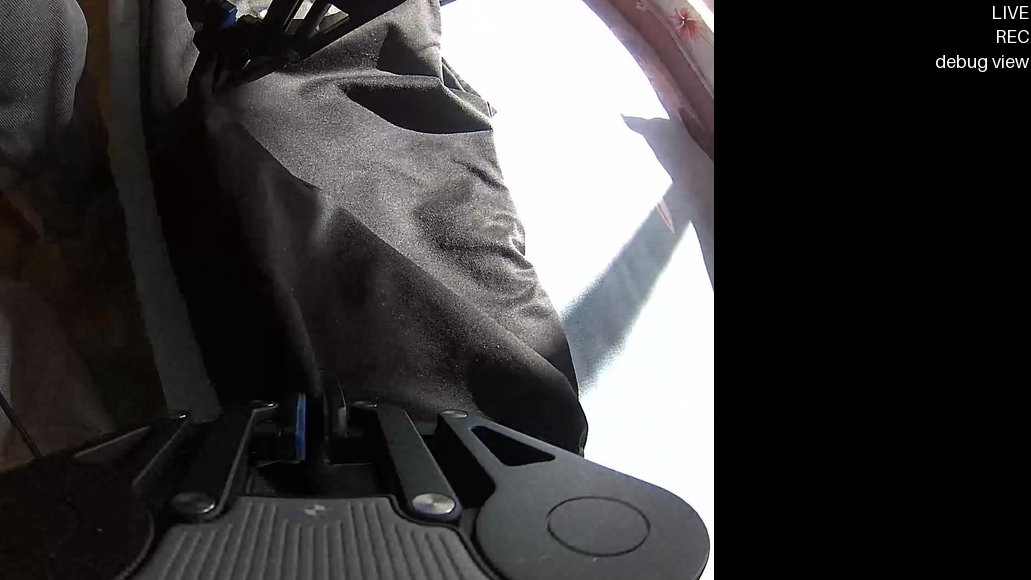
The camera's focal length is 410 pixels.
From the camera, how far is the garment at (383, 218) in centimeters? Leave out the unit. 24.4
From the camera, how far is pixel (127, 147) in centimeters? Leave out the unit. 22.1
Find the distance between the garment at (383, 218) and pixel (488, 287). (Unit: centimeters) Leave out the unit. 7.8
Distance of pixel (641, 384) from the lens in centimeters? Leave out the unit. 28.3
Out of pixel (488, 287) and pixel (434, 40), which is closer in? pixel (488, 287)
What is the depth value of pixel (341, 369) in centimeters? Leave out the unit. 17.8
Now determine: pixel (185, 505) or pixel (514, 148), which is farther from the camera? pixel (514, 148)
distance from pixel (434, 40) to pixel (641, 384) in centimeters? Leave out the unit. 34.3
